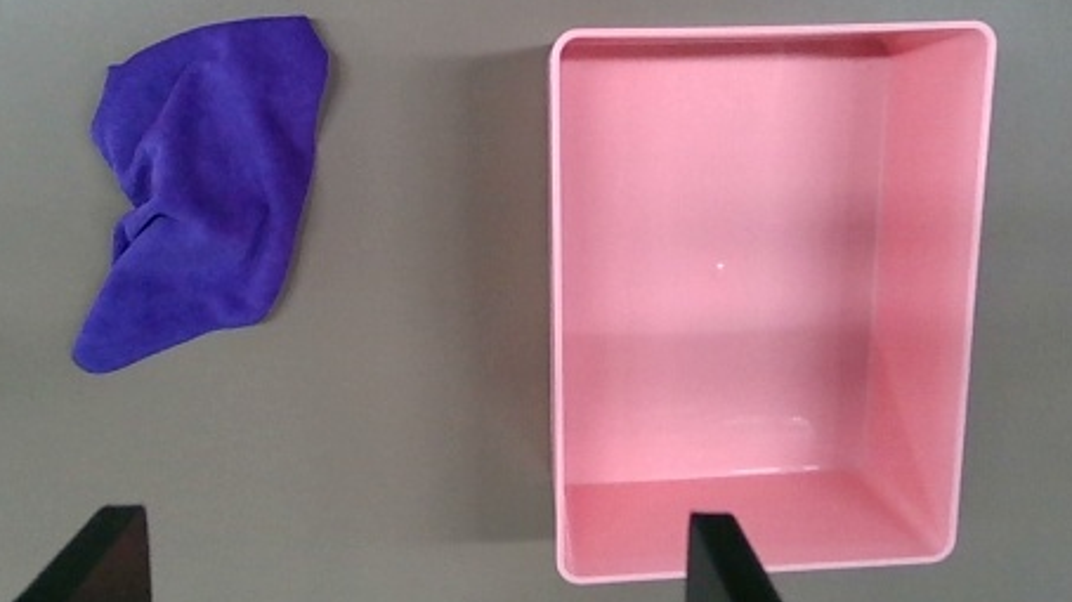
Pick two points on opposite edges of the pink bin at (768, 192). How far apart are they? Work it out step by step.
Physical span: about 24.6 cm
Edge pixels: (552, 303), (970, 300)
Span in the image = sqrt((970 - 552)^2 + (303 - 300)^2) = 418 px
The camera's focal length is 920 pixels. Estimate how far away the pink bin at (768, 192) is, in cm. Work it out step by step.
Depth = focal length * physical span / span in the image = 920 * 24.6 / 418 = 54.1 cm
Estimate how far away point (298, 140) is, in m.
0.571
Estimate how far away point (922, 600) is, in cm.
65.8
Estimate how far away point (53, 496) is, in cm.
61.3
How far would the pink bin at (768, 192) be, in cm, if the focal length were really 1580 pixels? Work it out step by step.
Depth = focal length * physical span / span in the image = 1580 * 24.6 / 418 = 93.0 cm
